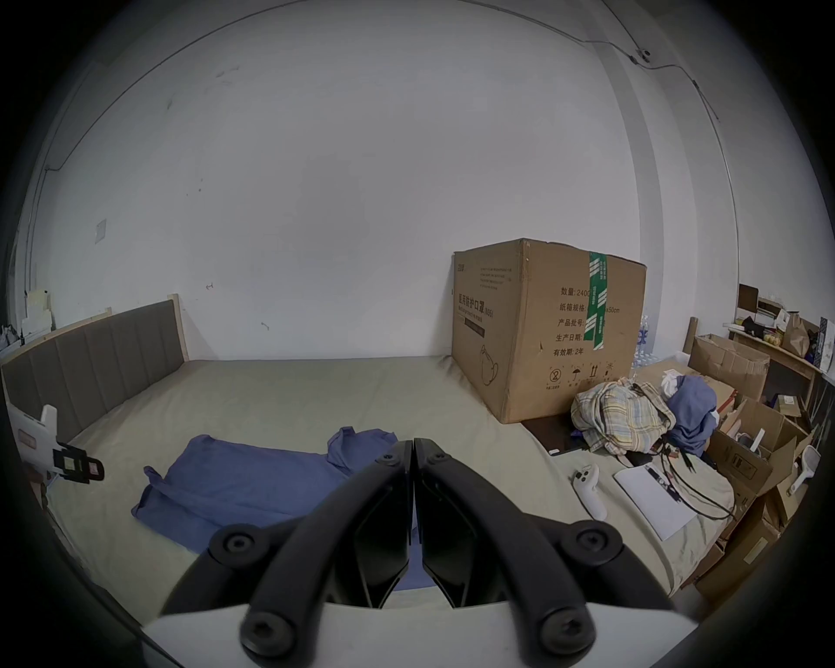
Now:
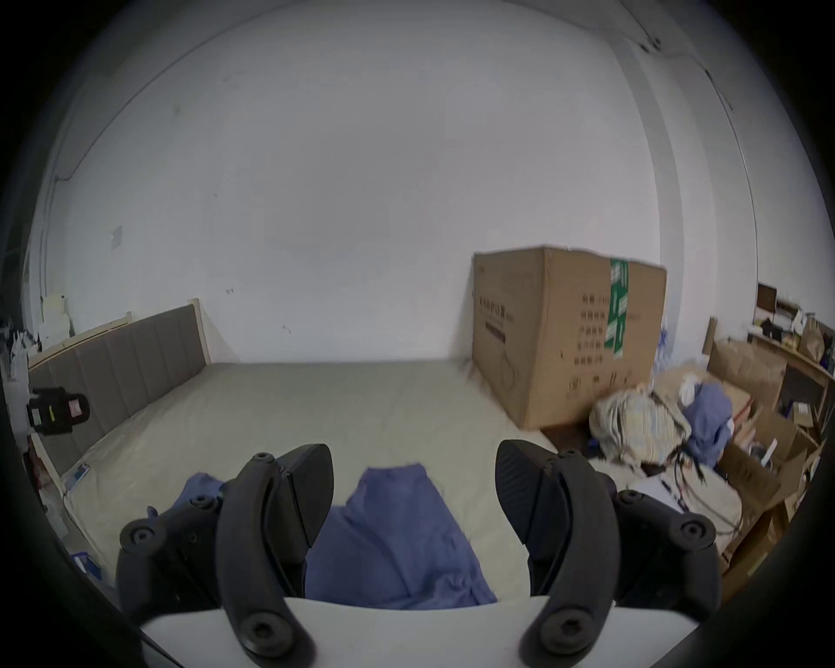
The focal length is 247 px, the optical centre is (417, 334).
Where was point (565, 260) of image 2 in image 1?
[543, 252]
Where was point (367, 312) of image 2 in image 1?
[346, 308]
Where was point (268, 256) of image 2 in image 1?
[249, 251]
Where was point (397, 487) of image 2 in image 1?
hidden
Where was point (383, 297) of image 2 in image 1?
[363, 294]
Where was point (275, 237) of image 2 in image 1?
[257, 232]
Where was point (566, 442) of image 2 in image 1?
[549, 434]
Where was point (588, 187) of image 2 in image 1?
[569, 188]
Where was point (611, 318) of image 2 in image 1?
[590, 311]
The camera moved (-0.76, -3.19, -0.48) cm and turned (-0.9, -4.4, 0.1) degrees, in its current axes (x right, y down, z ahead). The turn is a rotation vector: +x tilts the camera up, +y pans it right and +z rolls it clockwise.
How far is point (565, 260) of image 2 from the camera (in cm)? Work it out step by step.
Match in image 1: (543, 252)
Lens distortion: too large to triangulate
Estimated depth ~ 50.9 cm
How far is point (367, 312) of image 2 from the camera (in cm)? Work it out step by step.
Match in image 1: (346, 308)
Lens distortion: small
Without the rotation = (346, 308) rotated by (0.9, 4.4, -0.1) degrees = (366, 305)
Parallax in y = 305 - 312 = -7 px, too small to triangulate
Estimated depth ~ 113.9 cm
